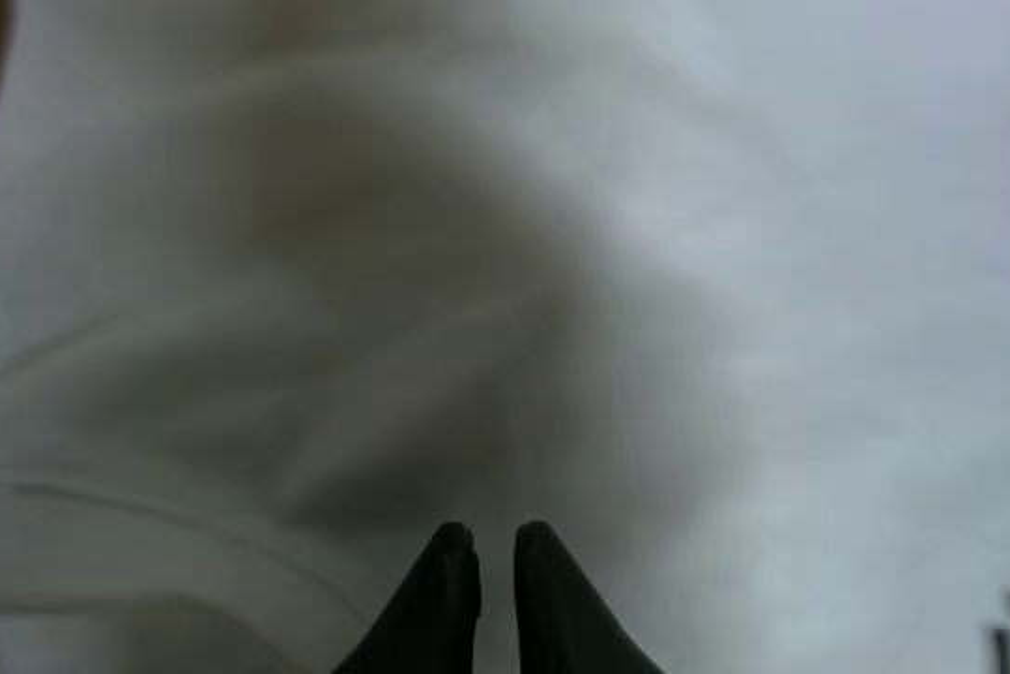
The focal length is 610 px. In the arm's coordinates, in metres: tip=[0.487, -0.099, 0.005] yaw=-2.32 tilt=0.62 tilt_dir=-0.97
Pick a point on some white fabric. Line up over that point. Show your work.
White fabric: pixel (614, 268)
Where the gripper would land: (479, 539)
Error right in the picture ≈ 0.025 m
Error up in the picture ≈ 0.051 m
Picture right, in the arm's axes = (cos(yaw), sin(yaw)) = (cos(-2.32), sin(-2.32)) = (-0.681, -0.732)
Picture up, in the arm's axes = (-sin(yaw), cos(yaw)) = (0.732, -0.681)
Move = error right × picture right + error up × picture up = 0.025 × (-0.681, -0.732) + 0.051 × (0.732, -0.681) = (0.020, -0.053) m
Target = tip + move = (0.487, -0.099) + (0.020, -0.053) = (0.507, -0.152) m
Length of the move = √(0.020² + (-0.053)²) = 0.057 m
Lined up to begin with (within 0.02 m)? 0.057 ≥ 0.02, so no
